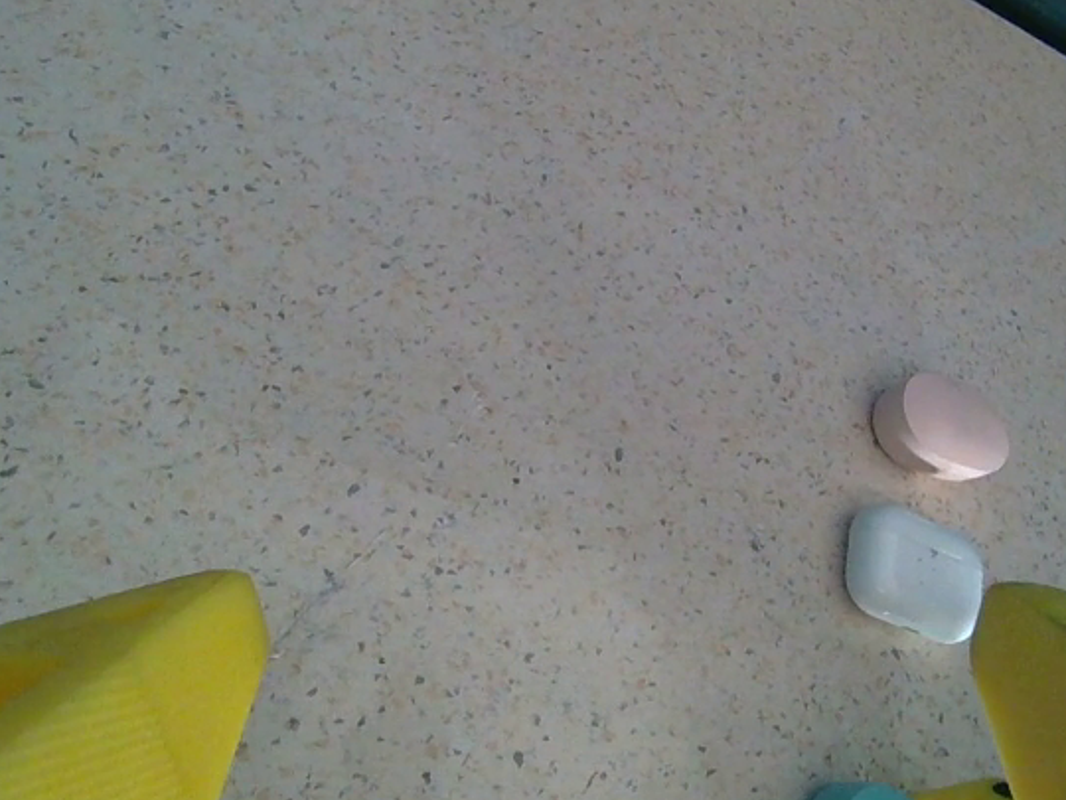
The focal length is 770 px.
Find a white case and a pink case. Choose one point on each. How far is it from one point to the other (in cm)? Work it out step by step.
White case: pixel (914, 571), depth ≈ 29.3 cm
Pink case: pixel (940, 425), depth ≈ 32.2 cm
Offset across the image ≈ 5.7 cm
Depth offset = 32.2 - 29.3 = 2.9 cm
Straight-line distance = √(offset across the image² + depth offset²) = √(5.7² + 2.9²) = 6.4 cm
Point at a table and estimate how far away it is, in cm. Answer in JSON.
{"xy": [370, 162], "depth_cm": 29.3}
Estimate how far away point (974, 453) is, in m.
0.325
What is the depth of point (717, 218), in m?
0.353
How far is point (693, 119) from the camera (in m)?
0.373
